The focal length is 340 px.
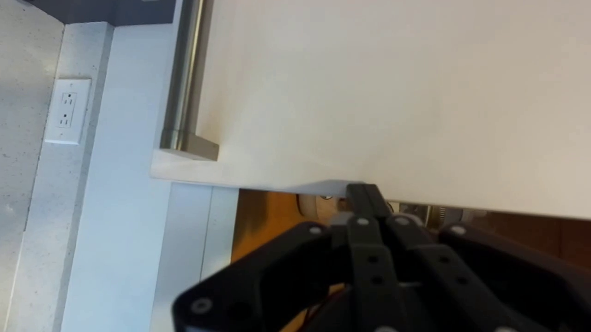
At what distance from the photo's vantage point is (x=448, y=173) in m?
0.162

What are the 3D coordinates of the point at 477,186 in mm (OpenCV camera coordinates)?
(84, 9, 158)

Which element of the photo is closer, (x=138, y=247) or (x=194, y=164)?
(x=194, y=164)

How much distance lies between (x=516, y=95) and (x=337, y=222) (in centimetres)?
10.6

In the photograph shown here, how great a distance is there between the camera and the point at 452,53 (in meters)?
0.167

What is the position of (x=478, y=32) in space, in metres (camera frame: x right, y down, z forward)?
(0.088, -0.066, 0.166)

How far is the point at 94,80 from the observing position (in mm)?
619

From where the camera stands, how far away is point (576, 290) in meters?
0.090

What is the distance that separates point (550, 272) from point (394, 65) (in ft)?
0.377

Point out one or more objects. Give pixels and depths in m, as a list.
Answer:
- door [392, 92]: 0.172 m

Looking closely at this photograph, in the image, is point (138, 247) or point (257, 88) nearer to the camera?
point (257, 88)

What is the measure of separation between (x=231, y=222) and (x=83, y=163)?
526 millimetres

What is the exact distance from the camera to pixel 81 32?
641mm

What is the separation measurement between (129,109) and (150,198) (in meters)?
0.169

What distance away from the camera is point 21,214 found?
0.601 m

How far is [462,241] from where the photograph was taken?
0.112 m

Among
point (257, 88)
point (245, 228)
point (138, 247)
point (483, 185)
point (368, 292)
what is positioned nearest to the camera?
point (368, 292)

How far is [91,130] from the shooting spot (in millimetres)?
613
